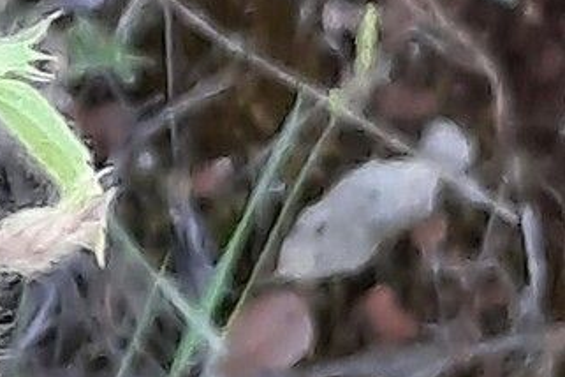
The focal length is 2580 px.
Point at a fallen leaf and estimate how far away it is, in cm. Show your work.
Position in the image: (372, 206)
Opposite edges: (280, 275), (467, 136)
Size in pixels = sqrt((467 - 280)^2 + (275 - 136)^2) = 233 px
True size: about 3.2 cm
Distance from the camera = focal length * true size / size in pixels = 2580 * 3.2 / 233 = 35.4 cm
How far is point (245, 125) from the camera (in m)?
0.363
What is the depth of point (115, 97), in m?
0.361
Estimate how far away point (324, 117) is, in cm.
36.2
